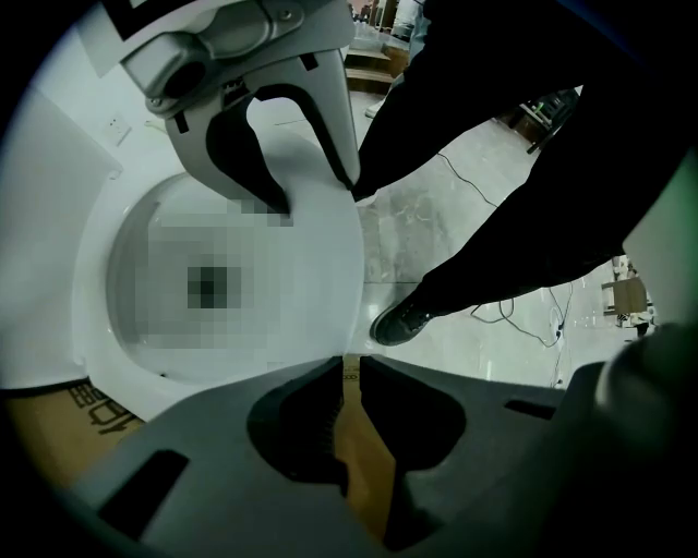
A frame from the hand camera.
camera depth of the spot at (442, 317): 21.5 in
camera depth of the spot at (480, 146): 29.4 in
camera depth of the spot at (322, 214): 5.1 in
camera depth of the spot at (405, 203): 23.2 in
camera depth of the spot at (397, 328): 18.6 in
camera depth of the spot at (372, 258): 21.5 in
